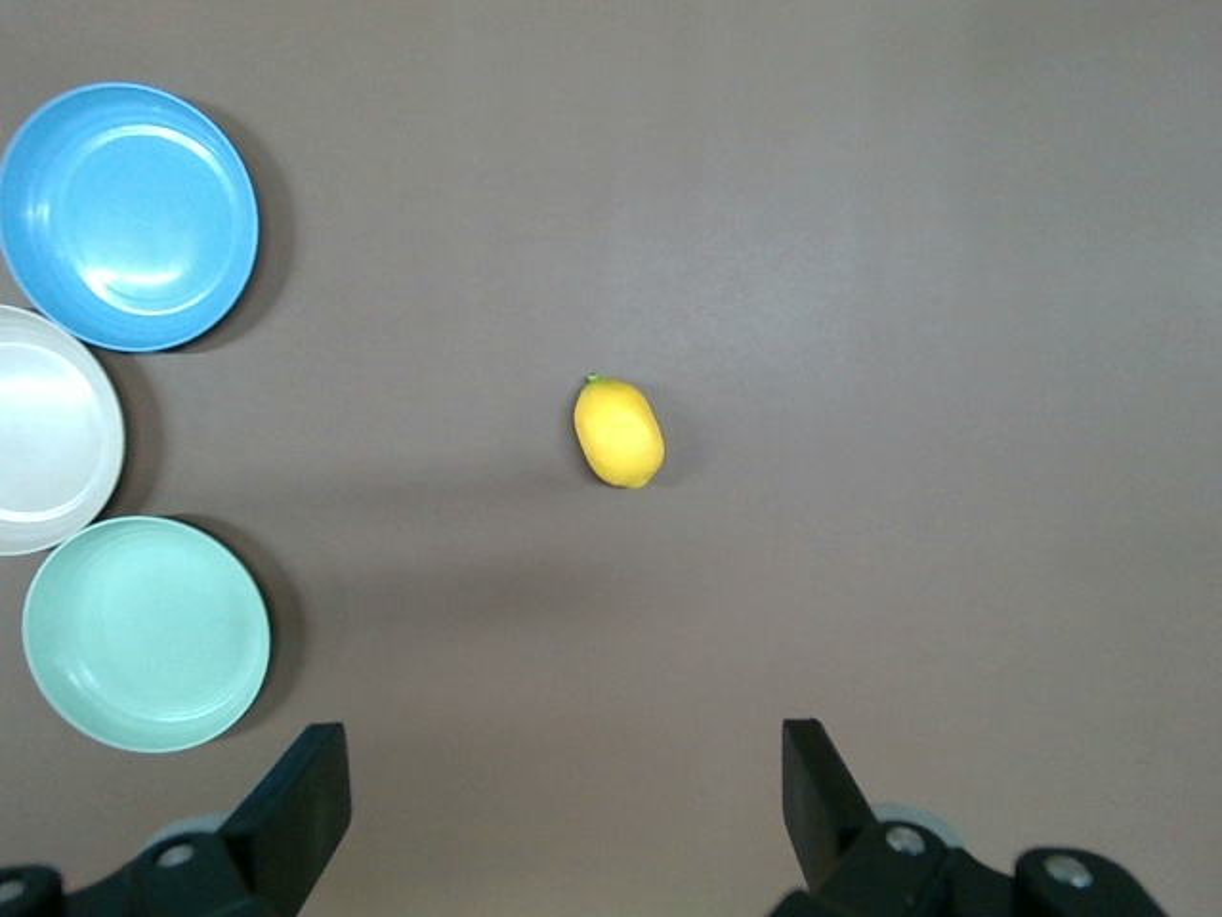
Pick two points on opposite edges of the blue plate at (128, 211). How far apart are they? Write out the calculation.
Actual span ≈ 20.0 cm
Opposite edges: (128, 85), (128, 350)
Span in the image = 350 - 85 = 265 px
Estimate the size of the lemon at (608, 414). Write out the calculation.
Actual span ≈ 9.0 cm
Opposite edges: (590, 377), (643, 483)
Span in the image = √((643 - 590)² + (483 - 377)²) = 119 px
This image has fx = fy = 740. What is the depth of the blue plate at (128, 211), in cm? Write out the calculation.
Depth = focal length · actual span / span in the image = 740 · 20.0 / 265 = 55.8 cm
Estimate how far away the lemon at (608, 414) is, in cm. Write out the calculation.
Depth = focal length · actual span / span in the image = 740 · 9.0 / 119 = 56.0 cm
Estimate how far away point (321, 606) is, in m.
0.618
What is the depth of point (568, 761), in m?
0.631
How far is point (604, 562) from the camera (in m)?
0.610
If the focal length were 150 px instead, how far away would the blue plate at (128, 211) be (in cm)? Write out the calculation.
Depth = focal length · actual span / span in the image = 150 · 20.0 / 265 = 11.3 cm
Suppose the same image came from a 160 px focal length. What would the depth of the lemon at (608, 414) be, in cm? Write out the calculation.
Depth = focal length · actual span / span in the image = 160 · 9.0 / 119 = 12.1 cm
